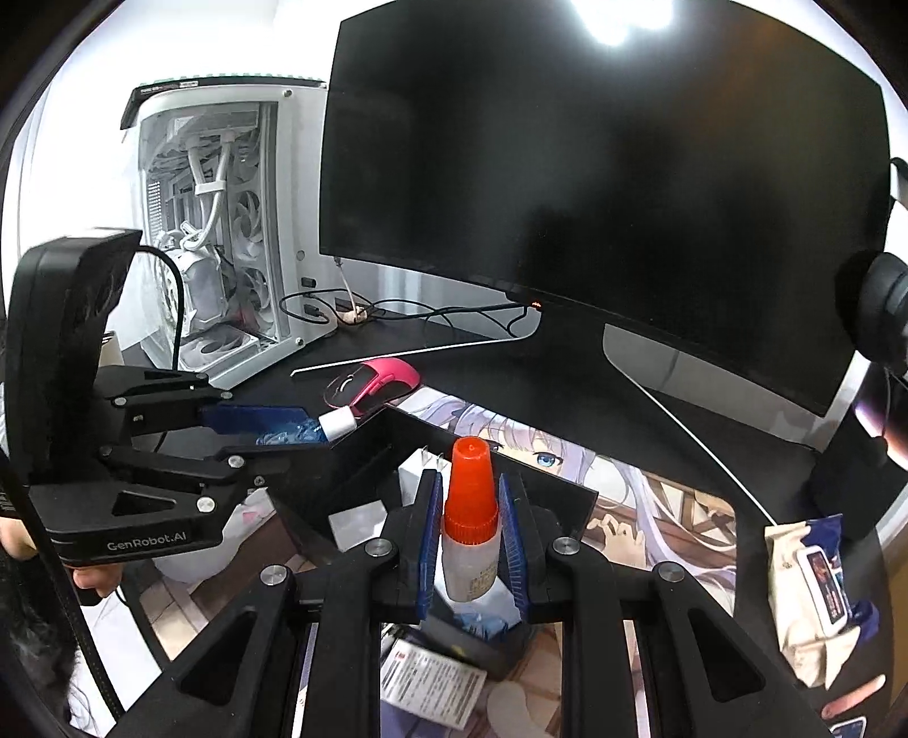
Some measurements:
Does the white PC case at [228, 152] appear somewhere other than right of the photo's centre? yes
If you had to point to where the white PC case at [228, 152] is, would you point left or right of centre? left
